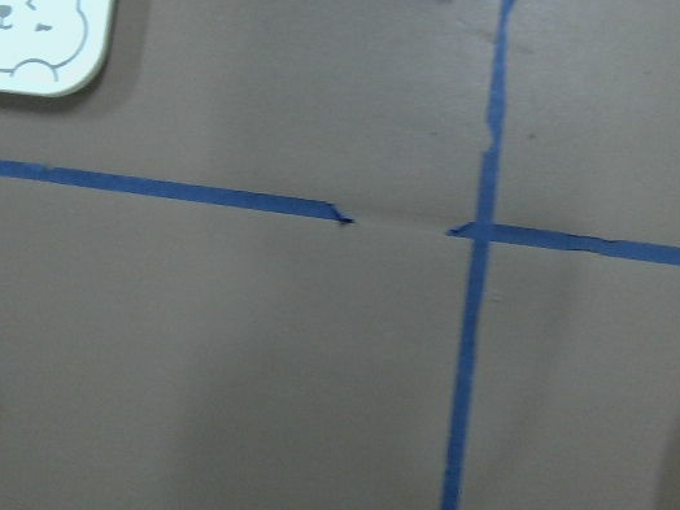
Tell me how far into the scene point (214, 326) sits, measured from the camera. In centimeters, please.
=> Roughly 35cm from the viewpoint.
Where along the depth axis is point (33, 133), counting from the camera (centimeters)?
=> Maybe 37cm.
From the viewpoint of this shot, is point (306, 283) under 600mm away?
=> Yep
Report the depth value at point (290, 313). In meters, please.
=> 0.34m.
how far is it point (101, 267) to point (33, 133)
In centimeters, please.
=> It comes to 9cm.
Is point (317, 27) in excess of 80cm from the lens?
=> Nope
